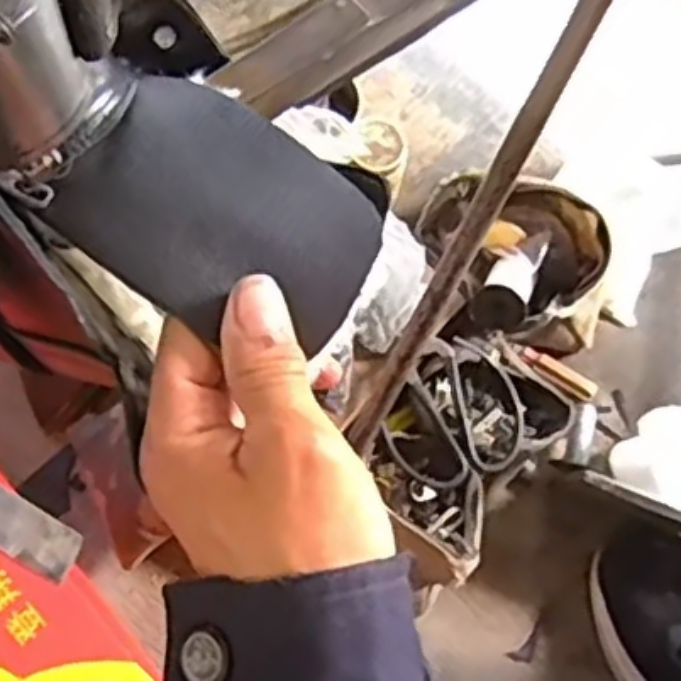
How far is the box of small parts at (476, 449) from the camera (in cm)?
73.6
